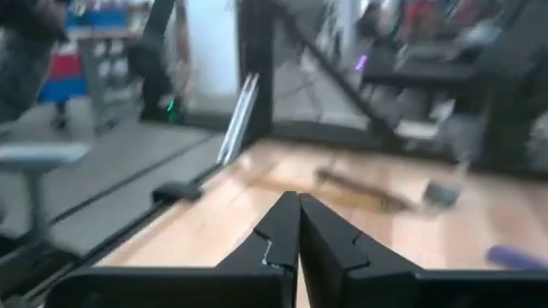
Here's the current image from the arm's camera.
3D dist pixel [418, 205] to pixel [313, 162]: 6.1 inches
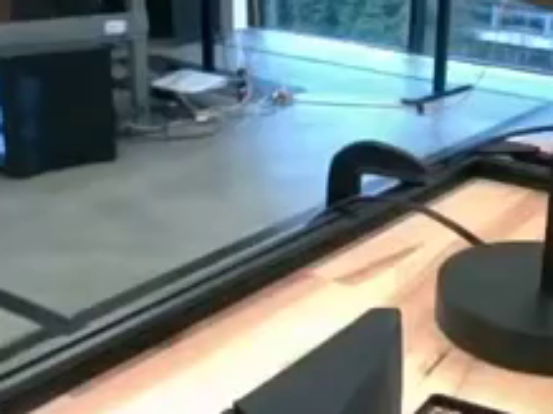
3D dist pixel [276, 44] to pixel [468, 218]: 188.2 inches
